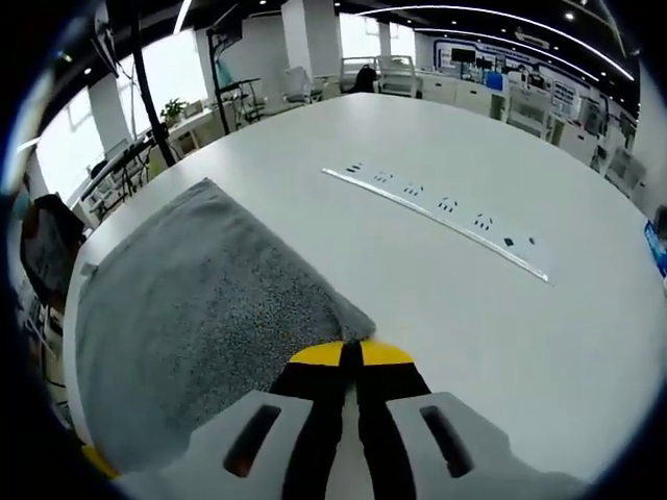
Input: Nearer to camera: the table at pixel (x=521, y=313), or the white power strip at pixel (x=435, y=215)?
Output: The table.
Input: What's the distance to point (x=299, y=265) from the camera position? Answer in cm.
Output: Around 16.8 cm.
Input: Tell me how far into the scene point (x=197, y=102) sits, measured from the camera. Answer in cm.
Output: Around 185.3 cm.
Input: Which has the lower depth value, point (x=252, y=364) or point (x=194, y=109)?
Output: Point (x=252, y=364).
